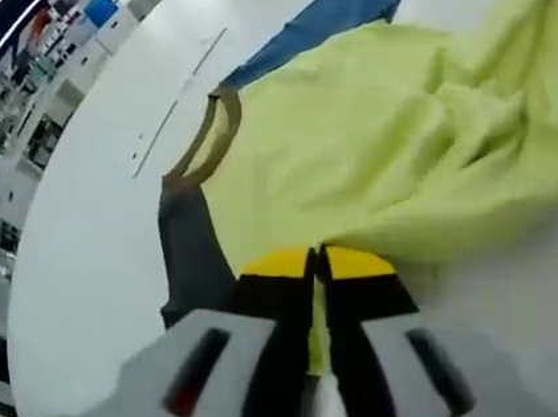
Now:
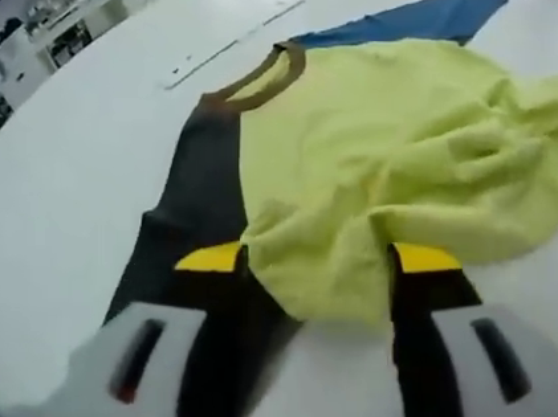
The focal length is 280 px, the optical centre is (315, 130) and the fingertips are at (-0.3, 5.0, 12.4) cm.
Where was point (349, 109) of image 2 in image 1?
[293, 145]
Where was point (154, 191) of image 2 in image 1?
[161, 284]
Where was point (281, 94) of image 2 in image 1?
[229, 151]
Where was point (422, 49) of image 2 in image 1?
[345, 46]
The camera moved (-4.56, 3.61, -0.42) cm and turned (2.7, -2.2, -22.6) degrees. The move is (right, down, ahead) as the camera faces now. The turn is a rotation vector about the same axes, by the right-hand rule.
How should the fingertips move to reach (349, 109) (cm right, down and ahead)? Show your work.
Same point in image 1: (293, 145)
Lens distortion: small
With the camera's turn undone = (293, 145) rotated by (-2.7, 2.2, 22.6) degrees = (297, 150)
Disparity in x = 297 - 349 = -52 px
Pixels from centre = 297 - 315 = -18 px
Depth = (focal length · move right - pixels from centre · move ahead) / disparity = (280 · (-4.56) - (-18) · (-0.42)) / (-52) = (-1276.8 - 7.56) / (-52) = -1284.36 / (-52) = 24.7 cm
Right of the camera = (x - centre x) · depth / focal length = (349 - 315) · 24.7 / 280 = 3.0 cm
Down from the camera = (y - centre y) · depth / focal length = (109 - 130) · 24.7 / 280 = -1.9 cm
From the fingertips = (right, down, depth) - fingertips = (3.0, -1.9, 24.7) - (-0.3, 5.0, 12.4) = (3.3, -6.9, 12.3) cm
Between the fingers? no
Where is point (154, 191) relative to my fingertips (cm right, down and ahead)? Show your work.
Same point in image 1: (161, 284)
Lens distortion: too large to triangulate
Estimated depth ≈ 22.0 cm
Right of the camera ≈ -14.6 cm
Down from the camera ≈ 5.5 cm
From the fingertips = (right, down, depth) - fingertips = (-14.6, 5.5, 22.0) - (-0.3, 5.0, 12.4) = (-14.3, 0.5, 9.6) cm
Between the fingers? no
